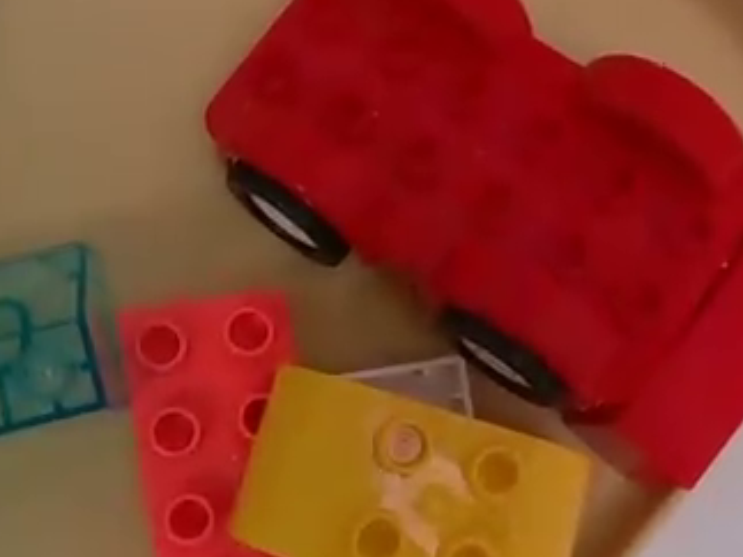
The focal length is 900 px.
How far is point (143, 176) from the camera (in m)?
0.178
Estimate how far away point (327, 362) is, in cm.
18.4
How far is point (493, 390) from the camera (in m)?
0.186
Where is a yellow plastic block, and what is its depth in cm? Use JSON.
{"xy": [403, 496], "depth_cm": 15.1}
